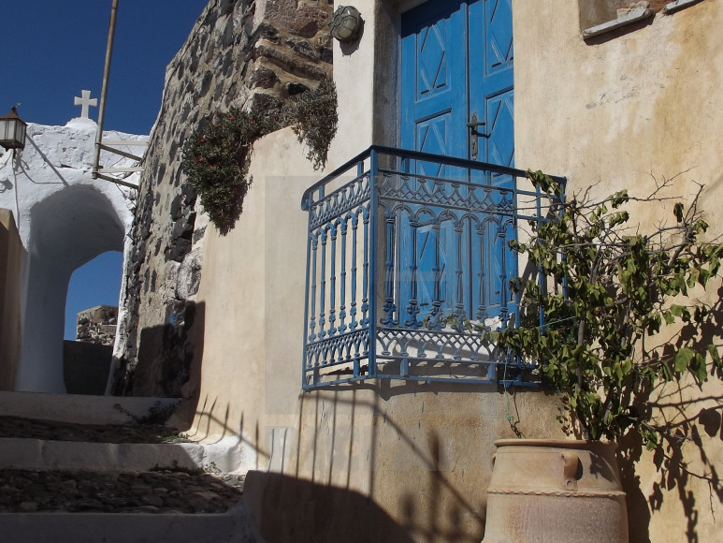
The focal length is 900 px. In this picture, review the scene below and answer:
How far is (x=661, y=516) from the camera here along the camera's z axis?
12.1 feet

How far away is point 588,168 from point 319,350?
1.60m

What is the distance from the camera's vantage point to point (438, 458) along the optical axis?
12.3 ft

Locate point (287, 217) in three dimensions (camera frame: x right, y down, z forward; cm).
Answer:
(-51, -37, 628)

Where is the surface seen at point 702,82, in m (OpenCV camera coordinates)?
(1.50, -0.83, 3.92)

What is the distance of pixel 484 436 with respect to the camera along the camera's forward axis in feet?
12.7

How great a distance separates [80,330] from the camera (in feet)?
56.0

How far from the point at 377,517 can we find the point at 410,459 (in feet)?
0.92

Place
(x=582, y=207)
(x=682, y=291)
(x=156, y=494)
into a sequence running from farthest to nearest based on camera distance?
(x=156, y=494), (x=582, y=207), (x=682, y=291)

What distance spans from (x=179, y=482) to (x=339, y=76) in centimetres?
285

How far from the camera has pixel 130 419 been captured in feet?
22.7

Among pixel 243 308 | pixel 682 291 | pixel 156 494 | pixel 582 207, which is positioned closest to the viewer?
pixel 682 291

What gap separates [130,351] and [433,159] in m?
6.08

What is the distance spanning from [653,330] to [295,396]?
266 centimetres

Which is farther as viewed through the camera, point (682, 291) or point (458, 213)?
point (458, 213)

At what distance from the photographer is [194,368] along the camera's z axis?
7160mm

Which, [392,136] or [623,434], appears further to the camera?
[392,136]

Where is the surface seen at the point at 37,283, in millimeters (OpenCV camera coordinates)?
(-4589, 167, 12840)

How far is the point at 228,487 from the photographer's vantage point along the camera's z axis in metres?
5.50

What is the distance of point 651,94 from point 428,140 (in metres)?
1.76

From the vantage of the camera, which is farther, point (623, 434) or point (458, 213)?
point (458, 213)

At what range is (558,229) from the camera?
4.10 meters

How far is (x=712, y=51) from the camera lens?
3.91 m
